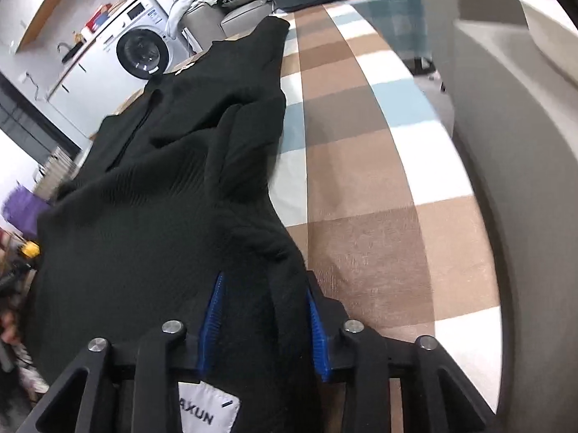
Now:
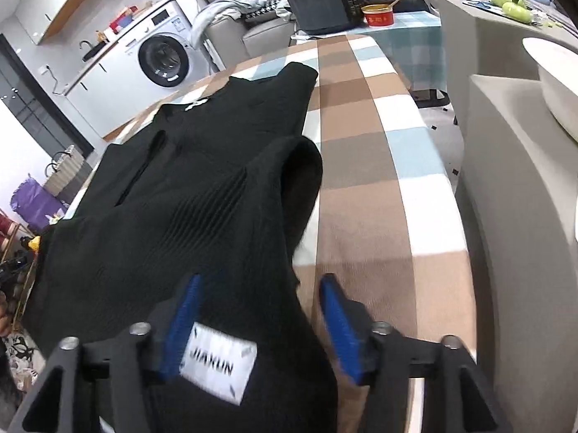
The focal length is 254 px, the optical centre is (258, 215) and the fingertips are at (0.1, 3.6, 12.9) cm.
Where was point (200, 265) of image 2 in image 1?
[191, 231]
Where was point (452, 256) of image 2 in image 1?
[459, 202]
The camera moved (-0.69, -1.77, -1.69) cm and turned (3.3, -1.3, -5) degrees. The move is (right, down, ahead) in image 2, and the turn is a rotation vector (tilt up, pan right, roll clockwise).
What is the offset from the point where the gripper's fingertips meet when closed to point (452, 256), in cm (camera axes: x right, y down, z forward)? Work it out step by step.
Same point in image 1: (459, 202)
Lens distortion: too large to triangulate
Estimated depth ≈ 13.0 cm
Right of the camera ≈ 12.8 cm
Down from the camera ≈ 2.7 cm
Offset = (right, down, depth) − fingertips = (12.8, 2.7, 13.0) − (0.1, 3.6, 12.9) = (12.7, -0.9, 0.1) cm
Would closing now pinch that exact spot? no
